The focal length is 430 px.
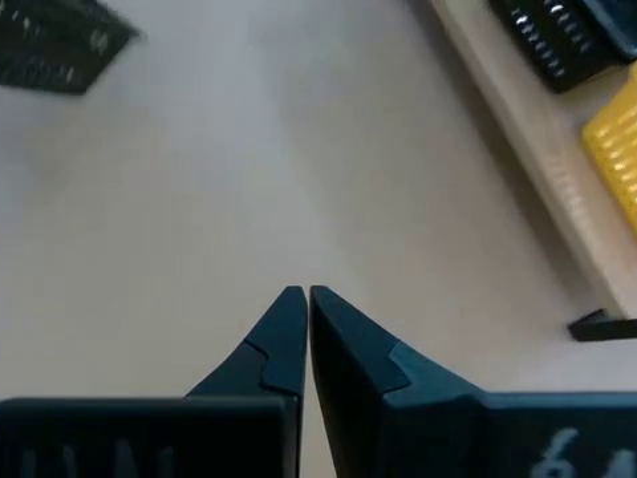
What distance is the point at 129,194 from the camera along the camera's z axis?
270 millimetres

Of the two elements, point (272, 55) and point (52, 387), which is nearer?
point (52, 387)

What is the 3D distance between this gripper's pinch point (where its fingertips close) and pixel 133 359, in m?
0.178

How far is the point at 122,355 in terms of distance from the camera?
0.791 feet

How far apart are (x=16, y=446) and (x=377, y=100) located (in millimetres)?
321

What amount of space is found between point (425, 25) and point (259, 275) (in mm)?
242

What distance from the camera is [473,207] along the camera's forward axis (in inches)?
12.17

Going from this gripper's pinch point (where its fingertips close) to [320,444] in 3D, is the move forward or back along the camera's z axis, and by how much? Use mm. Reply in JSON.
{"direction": "forward", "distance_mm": 137}

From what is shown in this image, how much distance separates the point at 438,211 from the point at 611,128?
0.105m

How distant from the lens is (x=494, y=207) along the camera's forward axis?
1.024ft

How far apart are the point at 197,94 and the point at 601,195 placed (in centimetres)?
26.9

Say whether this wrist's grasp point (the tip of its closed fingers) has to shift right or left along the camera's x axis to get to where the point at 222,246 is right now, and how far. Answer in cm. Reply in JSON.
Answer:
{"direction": "left", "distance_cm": 6.1}

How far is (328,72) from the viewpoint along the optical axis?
1.061 ft

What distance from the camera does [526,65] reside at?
0.298 m

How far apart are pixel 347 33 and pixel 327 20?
19 millimetres

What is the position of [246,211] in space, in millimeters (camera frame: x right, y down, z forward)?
(-48, -18, 280)

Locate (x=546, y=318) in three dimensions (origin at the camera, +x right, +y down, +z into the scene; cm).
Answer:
(14.7, 5.1, 29.4)

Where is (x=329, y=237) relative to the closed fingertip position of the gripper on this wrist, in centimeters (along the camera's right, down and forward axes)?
(0.7, -2.0, 17.5)

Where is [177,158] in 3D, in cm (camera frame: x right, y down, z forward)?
(-9.6, -5.4, 28.3)

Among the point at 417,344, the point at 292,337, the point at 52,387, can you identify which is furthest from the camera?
the point at 417,344

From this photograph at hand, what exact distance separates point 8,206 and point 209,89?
154 mm

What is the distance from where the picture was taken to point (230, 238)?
273mm

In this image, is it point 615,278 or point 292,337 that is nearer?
point 292,337

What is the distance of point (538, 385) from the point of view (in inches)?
11.02

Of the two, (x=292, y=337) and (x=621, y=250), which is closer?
(x=292, y=337)

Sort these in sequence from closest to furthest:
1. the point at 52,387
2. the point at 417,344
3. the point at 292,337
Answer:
the point at 292,337 < the point at 52,387 < the point at 417,344

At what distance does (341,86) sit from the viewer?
321 mm
